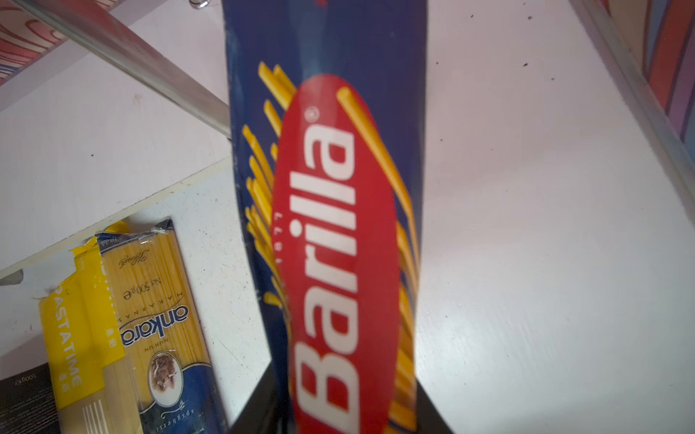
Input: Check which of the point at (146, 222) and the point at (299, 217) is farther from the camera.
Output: the point at (146, 222)
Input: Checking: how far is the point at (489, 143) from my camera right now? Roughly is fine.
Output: approx. 254 millimetres
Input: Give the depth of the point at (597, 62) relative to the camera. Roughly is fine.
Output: approx. 239 millimetres
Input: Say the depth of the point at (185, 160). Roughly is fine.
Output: approx. 255 millimetres
